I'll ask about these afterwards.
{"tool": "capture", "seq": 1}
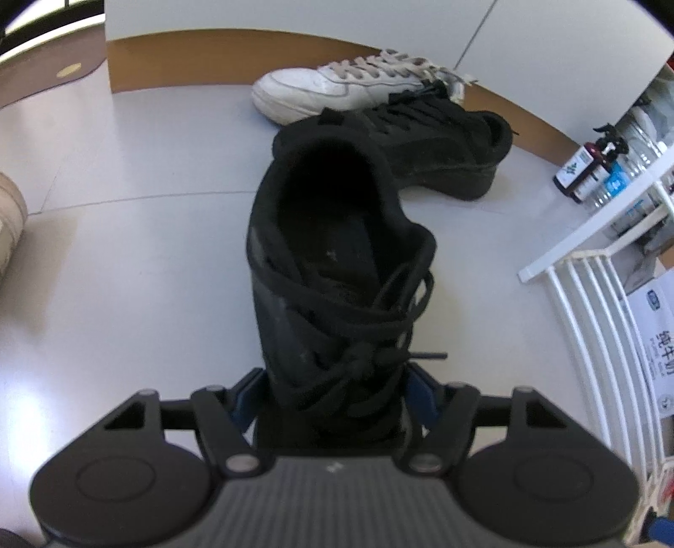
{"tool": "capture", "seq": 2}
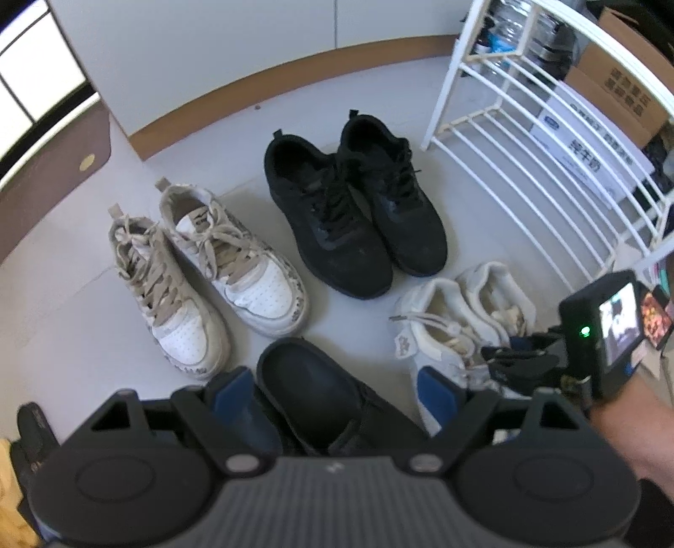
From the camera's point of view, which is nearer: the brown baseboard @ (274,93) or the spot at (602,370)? the spot at (602,370)
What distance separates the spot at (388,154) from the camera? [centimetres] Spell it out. forty-seven centimetres
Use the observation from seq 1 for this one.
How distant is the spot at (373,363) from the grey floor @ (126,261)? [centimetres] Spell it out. twenty-one centimetres
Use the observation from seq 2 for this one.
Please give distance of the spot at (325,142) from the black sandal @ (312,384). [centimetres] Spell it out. forty-four centimetres
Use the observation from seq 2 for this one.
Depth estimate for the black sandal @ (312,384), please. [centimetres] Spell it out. thirty-nine centimetres
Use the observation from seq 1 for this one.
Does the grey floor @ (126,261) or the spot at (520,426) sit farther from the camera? the grey floor @ (126,261)
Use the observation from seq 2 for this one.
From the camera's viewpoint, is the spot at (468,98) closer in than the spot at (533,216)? no
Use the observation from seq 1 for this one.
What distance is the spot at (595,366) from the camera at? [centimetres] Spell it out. thirty-one centimetres
